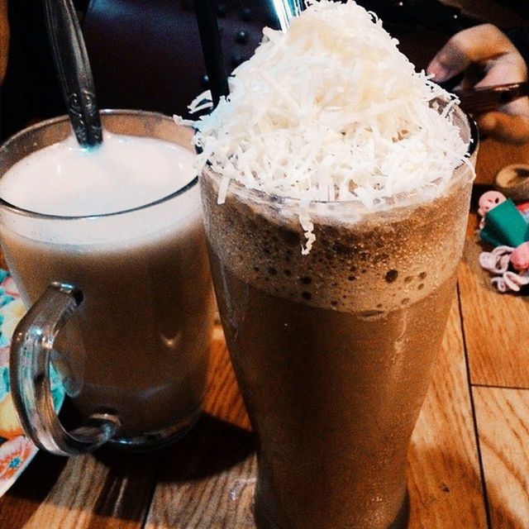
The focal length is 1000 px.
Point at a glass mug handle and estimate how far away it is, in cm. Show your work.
Location: (39, 378)
Edge pixels: (39, 298), (64, 454)
Apparent size = √((64 - 39)² + (454 - 298)²) = 158 px
Real size ≈ 6.6 cm
Depth = focal length · real size / apparent size = 1000 · 6.6 / 158 = 41.8 cm
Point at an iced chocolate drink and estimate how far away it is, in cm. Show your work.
Location: (334, 345)
Edge pixels: (329, 526), (336, 204)
Apparent size = √((336 - 329)² + (526 - 204)²) = 322 px
Real size ≈ 12.8 cm
Depth = focal length · real size / apparent size = 1000 · 12.8 / 322 = 39.8 cm
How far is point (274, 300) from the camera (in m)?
0.385
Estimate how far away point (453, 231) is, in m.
0.381
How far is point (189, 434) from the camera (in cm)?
50.7
